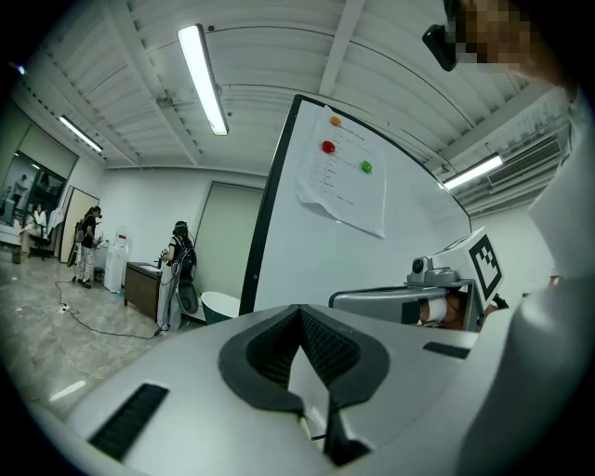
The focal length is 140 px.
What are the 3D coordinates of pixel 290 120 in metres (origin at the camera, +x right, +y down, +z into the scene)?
(-0.016, -0.262, 0.259)

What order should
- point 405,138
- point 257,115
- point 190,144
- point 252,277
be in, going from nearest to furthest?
point 252,277 → point 405,138 → point 257,115 → point 190,144

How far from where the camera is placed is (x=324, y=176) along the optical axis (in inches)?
10.03

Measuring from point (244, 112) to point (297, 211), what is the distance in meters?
1.950

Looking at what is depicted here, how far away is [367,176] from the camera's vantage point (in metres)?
0.290

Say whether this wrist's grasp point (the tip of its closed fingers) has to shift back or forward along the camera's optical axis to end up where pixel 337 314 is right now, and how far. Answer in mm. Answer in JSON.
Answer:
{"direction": "back", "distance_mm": 19}

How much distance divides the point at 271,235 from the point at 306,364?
22.5cm

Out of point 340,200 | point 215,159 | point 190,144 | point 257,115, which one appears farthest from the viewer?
point 215,159

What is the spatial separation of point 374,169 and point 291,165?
0.211 meters

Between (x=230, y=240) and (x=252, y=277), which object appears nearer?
(x=252, y=277)

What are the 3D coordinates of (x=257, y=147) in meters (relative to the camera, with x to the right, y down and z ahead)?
(-0.618, -1.410, 1.928)

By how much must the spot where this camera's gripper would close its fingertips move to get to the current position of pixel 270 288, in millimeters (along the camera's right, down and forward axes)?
(-49, 23, 90)

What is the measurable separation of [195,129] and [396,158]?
2591 millimetres

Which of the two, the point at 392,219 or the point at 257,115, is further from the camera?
the point at 257,115

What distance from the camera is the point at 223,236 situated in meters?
2.303

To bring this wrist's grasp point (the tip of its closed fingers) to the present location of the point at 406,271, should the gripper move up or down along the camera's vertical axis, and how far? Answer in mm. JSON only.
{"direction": "down", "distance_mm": 29}

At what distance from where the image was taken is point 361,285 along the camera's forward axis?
241 millimetres

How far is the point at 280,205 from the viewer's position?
223mm

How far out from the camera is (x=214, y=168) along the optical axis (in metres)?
2.239

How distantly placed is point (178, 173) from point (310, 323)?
3.600m

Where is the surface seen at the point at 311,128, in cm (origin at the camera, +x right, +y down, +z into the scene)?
(3.2, -24.6, 27.0)

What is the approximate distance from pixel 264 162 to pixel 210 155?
105.2 centimetres

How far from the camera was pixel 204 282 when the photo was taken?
2117 mm

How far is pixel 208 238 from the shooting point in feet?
7.392

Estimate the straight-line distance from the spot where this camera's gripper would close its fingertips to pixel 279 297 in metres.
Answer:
0.105

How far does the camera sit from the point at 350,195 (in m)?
0.265

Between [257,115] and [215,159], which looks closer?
[257,115]
